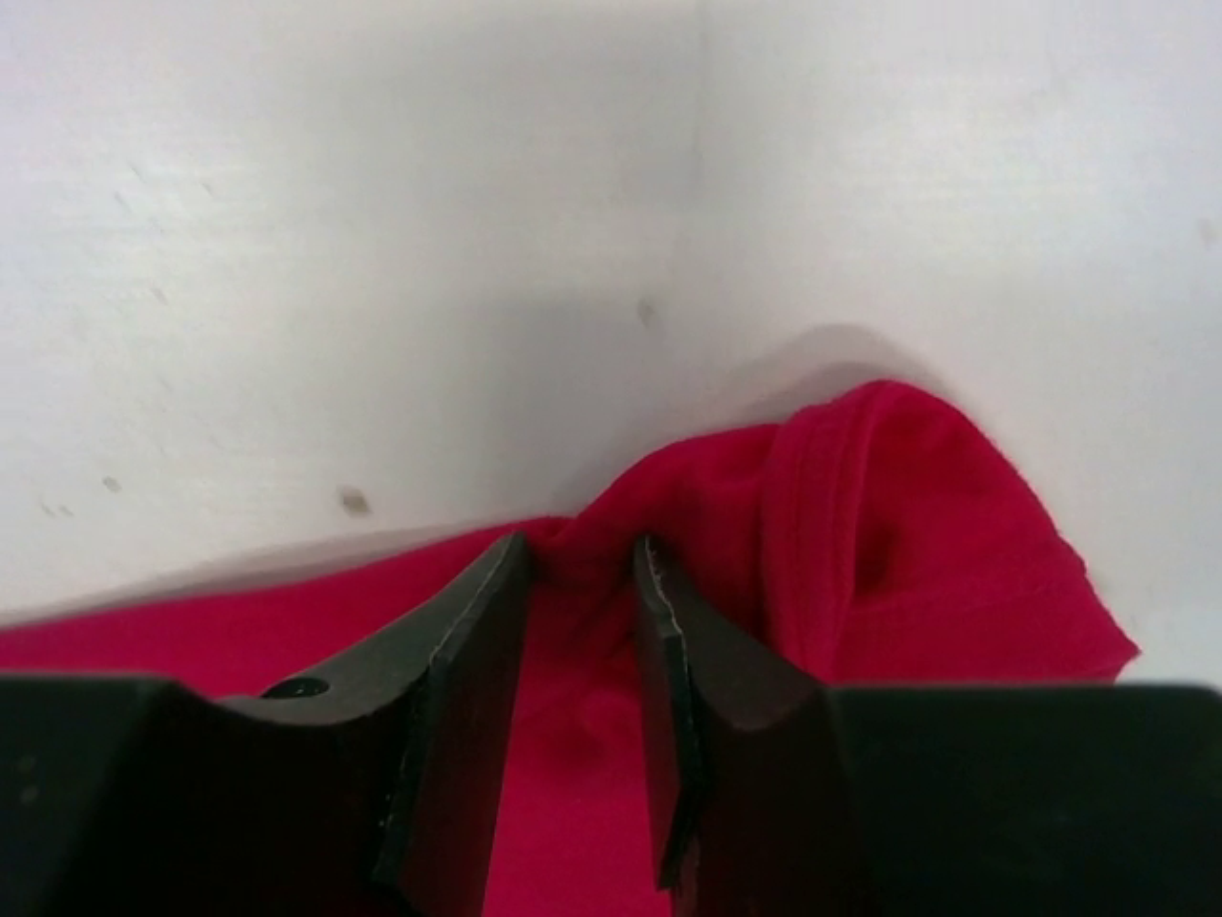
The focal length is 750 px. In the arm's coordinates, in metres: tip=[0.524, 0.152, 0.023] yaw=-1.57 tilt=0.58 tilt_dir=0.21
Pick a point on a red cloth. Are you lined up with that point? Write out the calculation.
Red cloth: at (863, 530)
Where the gripper would land: (579, 553)
Error right in the picture ≈ 0.053 m
Error up in the picture ≈ 0.010 m
Picture right, in the arm's axes = (cos(yaw), sin(yaw)) = (cos(-1.57), sin(-1.57)) = (0.001, -1.000)
Picture up, in the arm's axes = (-sin(yaw), cos(yaw)) = (1.000, 0.001)
Move = error right × picture right + error up × picture up = 0.053 × (0.001, -1.000) + 0.010 × (1.000, 0.001) = (0.010, -0.053) m
Goal = tip + move = (0.524, 0.152) + (0.010, -0.053) = (0.534, 0.099) m
Distance to move = √(0.010² + (-0.053)²) = 0.054 m
Lined up (within 0.02 m)? 0.054 ≥ 0.02, so no
